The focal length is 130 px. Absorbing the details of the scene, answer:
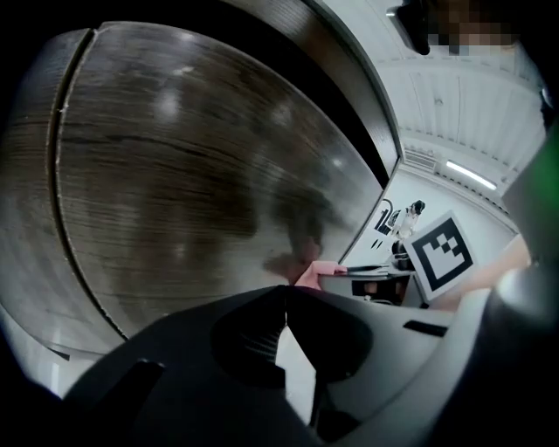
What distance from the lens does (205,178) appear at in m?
0.070

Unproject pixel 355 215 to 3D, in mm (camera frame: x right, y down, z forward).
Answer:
(117, -13, 192)

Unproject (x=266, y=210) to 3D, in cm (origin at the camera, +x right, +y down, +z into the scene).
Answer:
(-1.2, -1.0, 10.5)

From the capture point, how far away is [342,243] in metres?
0.216

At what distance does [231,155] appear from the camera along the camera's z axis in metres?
0.071

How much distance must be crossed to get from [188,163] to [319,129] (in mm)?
96

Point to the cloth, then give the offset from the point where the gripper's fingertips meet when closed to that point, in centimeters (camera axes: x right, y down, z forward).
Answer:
[313,273], offset (4.0, 2.4, 8.2)

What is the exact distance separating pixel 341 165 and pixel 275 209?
0.081 m

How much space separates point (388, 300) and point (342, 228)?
0.373 ft

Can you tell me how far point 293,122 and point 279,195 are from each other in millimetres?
55

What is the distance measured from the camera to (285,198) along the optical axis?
4.24 inches

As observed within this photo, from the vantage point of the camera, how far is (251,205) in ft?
0.313

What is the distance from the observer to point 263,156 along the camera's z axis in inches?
3.20

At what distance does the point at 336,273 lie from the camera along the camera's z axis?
6.67 inches

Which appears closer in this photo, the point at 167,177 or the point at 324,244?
the point at 167,177

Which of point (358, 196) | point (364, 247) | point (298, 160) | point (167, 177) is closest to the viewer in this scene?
point (167, 177)

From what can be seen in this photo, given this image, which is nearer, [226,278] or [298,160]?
[298,160]

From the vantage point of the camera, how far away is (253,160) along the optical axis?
3.13 inches
